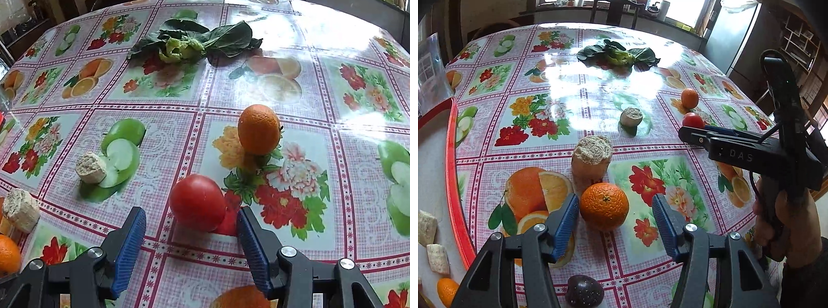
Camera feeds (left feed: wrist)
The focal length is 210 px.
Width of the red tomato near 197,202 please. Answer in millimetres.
30

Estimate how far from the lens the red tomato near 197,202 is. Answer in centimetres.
11.0

